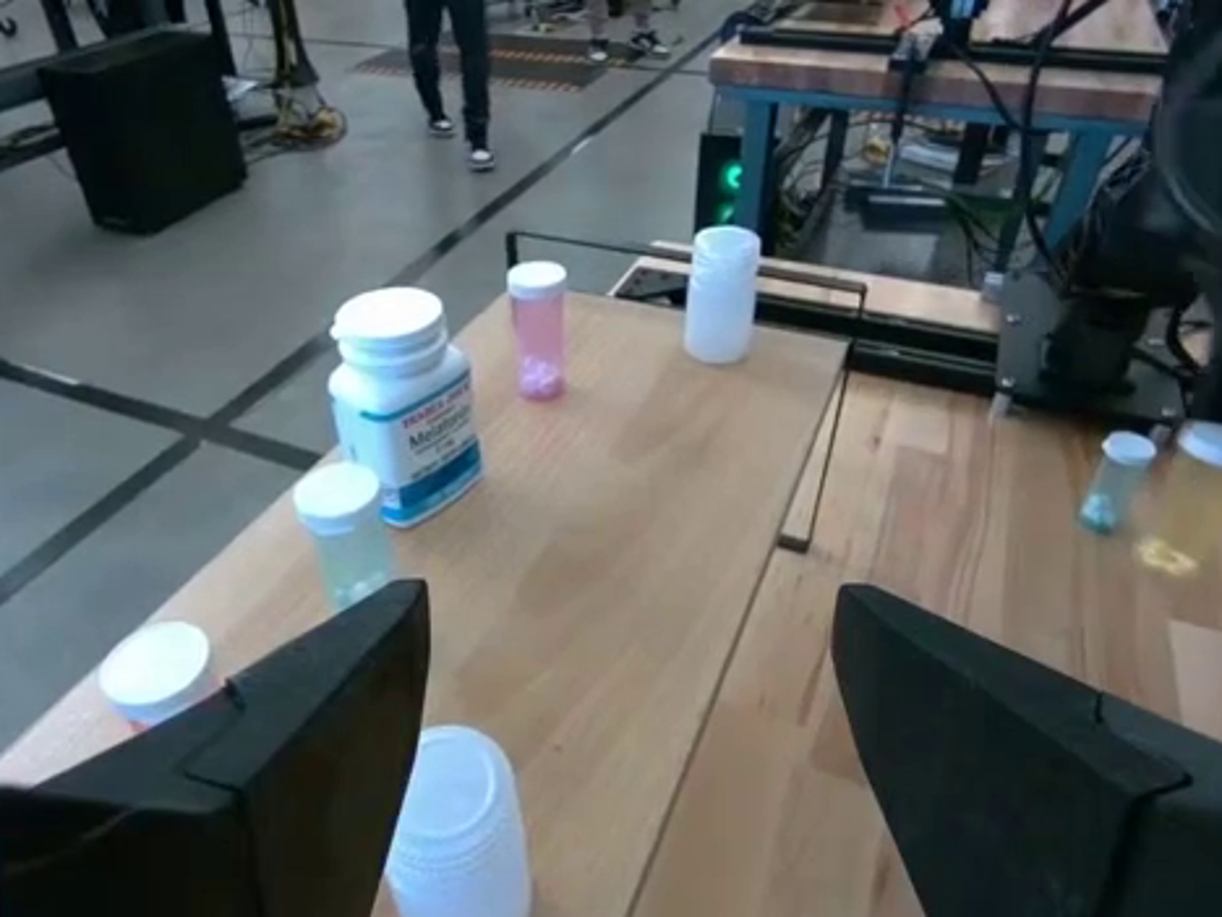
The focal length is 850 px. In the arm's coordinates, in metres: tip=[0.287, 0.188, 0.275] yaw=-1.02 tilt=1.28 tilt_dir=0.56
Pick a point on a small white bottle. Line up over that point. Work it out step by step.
Small white bottle: pixel (455, 834)
Spot straight below the gripper: below the image
Error right in the image ≈ -0.038 m
Error up in the image ≈ 0.022 m
Image right, in the arm's axes = (cos(yaw), sin(yaw)) = (cos(-1.02), sin(-1.02)) = (0.523, -0.852)
Image up, in the arm's axes = (-sin(yaw), cos(yaw)) = (0.852, 0.523)
Move = error right · image right + error up · image up = -0.038 · (0.523, -0.852) + 0.022 · (0.852, 0.523) = (-0.001, 0.044) m
Target = tip + move = (0.287, 0.188) + (-0.001, 0.044) = (0.286, 0.232) m
Distance to move = √((-0.001)² + 0.044²) = 0.044 m
Lined up to begin with (within 0.02 m)? 0.044 ≥ 0.02, so no
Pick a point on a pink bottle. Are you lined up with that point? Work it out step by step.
Pink bottle: pixel (536, 325)
Spot straight below the gripper: below the image
Error right in the image ≈ -0.030 m
Error up in the image ≈ 0.278 m
Image right, in the arm's axes = (cos(yaw), sin(yaw)) = (cos(-1.02), sin(-1.02)) = (0.523, -0.852)
Image up, in the arm's axes = (-sin(yaw), cos(yaw)) = (0.852, 0.523)
Move = error right · image right + error up · image up = -0.030 · (0.523, -0.852) + 0.278 · (0.852, 0.523) = (0.221, 0.171) m
Target = tip + move = (0.287, 0.188) + (0.221, 0.171) = (0.508, 0.359) m
Distance to move = √(0.221² + 0.171²) = 0.279 m
Lined up (within 0.02 m)? 0.279 ≥ 0.02, so no
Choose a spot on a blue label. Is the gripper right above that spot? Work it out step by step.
Blue label: pixel (406, 403)
Spot straight below the gripper: below the image
Error right in the image ≈ -0.074 m
Error up in the image ≈ 0.187 m
Image right, in the arm's axes = (cos(yaw), sin(yaw)) = (cos(-1.02), sin(-1.02)) = (0.523, -0.852)
Image up, in the arm's axes = (-sin(yaw), cos(yaw)) = (0.852, 0.523)
Move = error right · image right + error up · image up = -0.074 · (0.523, -0.852) + 0.187 · (0.852, 0.523) = (0.121, 0.161) m
Target = tip + move = (0.287, 0.188) + (0.121, 0.161) = (0.408, 0.349) m
Distance to move = √(0.121² + 0.161²) = 0.201 m
Lined up (within 0.02 m)? 0.201 ≥ 0.02, so no
